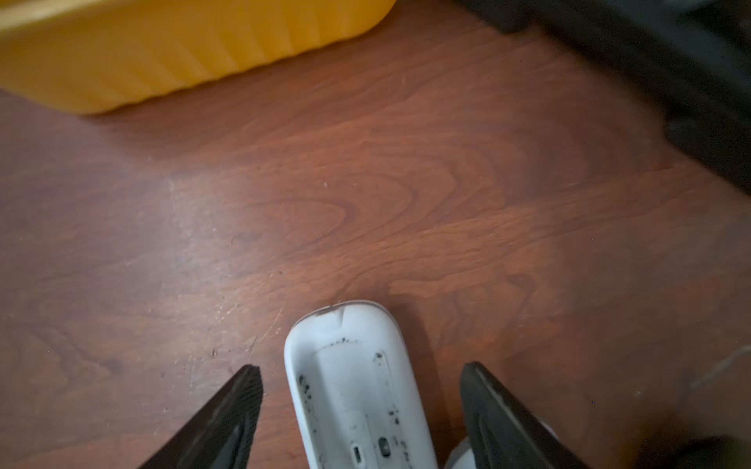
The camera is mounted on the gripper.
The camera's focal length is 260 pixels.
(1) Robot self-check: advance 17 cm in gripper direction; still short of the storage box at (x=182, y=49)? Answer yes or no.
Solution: no
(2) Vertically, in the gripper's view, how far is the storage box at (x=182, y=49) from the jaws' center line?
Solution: Jog 10.4 cm up.
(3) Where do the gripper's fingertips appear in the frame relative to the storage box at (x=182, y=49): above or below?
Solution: In the frame, the gripper's fingertips are below the storage box at (x=182, y=49).
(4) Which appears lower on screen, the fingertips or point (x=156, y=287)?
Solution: In the 2D image, the fingertips appear lower than point (x=156, y=287).
